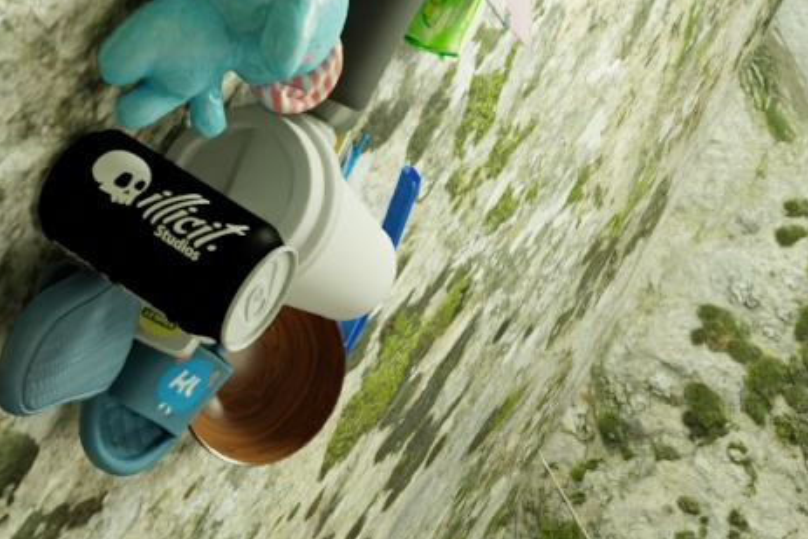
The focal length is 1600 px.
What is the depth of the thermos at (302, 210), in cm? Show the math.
Edges: (229, 110), (382, 304)
Real span across the line of sight ~ 17.4 cm
Span in the image = sqrt((382 - 229)**2 + (304 - 110)**2) = 247 px
Depth = focal length * real span / span in the image = 1600 * 17.4 / 247 = 112.7 cm
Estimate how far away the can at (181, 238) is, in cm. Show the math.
Edges: (51, 164), (278, 311)
Real span across the line of sight ~ 16.2 cm
Span in the image = sqrt((278 - 51)**2 + (311 - 164)**2) = 270 px
Depth = focal length * real span / span in the image = 1600 * 16.2 / 270 = 96.0 cm
